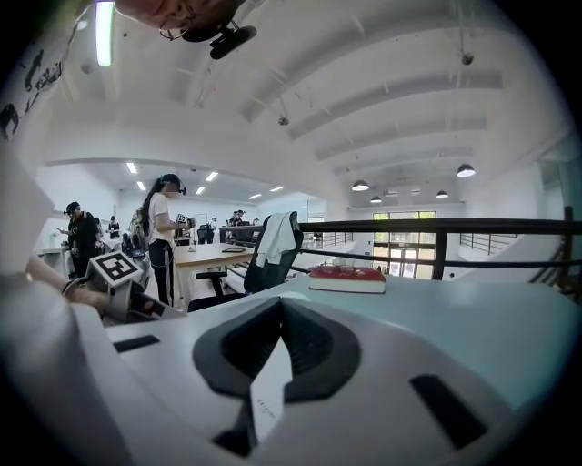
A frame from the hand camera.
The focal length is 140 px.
Q: I'm trying to figure out if the surface at (204,167) or the surface at (360,146) is closer to the camera. Which?
A: The surface at (204,167) is closer.
Q: I'd like the distance from the camera to the surface at (410,195). [feet]
A: 14.6 feet from the camera.
Q: I need to know which of the surface at (287,161) and the surface at (313,167) is farther from the camera.
A: That's the surface at (313,167).
Q: What is the depth value of the surface at (388,203) (feet)?
A: The surface at (388,203) sits about 16.9 feet away.
Q: please estimate depth for the surface at (252,211)
[feet]
A: Somewhere near 22.0 feet.
Q: Based on this photo, what's the distance between the surface at (410,195) and the surface at (287,161) (feet)?
A: Straight line: 17.0 feet.
